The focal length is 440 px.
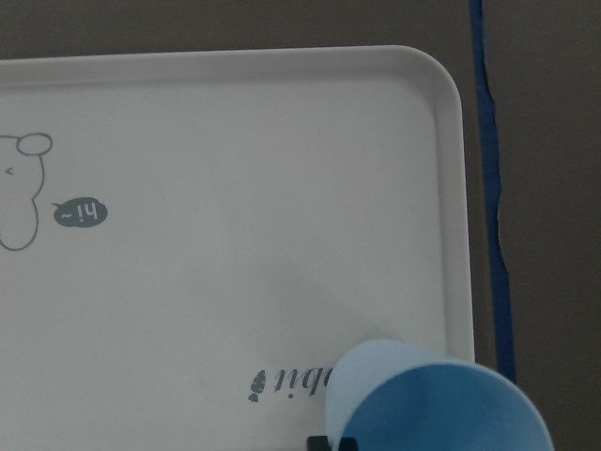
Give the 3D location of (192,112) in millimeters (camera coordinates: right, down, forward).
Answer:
(-60, -63, 239)

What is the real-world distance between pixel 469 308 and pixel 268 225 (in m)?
0.115

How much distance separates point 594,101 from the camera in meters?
0.243

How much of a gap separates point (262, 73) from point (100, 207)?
0.114 meters

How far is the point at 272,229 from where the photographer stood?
0.237 meters

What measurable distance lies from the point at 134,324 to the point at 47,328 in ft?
0.153

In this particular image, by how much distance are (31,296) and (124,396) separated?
0.073 meters

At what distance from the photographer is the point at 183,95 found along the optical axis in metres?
0.239

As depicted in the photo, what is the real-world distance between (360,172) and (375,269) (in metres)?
0.053

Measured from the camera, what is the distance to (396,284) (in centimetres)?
23.6

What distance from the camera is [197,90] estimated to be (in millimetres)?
239

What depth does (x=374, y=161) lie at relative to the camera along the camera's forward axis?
238mm

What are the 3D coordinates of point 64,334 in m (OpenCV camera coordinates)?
(-0.127, 0.057, 0.233)

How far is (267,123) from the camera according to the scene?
0.784 feet

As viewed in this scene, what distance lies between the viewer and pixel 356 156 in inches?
9.39

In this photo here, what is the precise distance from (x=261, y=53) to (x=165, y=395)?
0.189m

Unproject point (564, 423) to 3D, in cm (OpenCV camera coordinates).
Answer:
(14.4, 10.6, 23.7)

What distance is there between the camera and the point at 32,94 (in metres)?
0.237
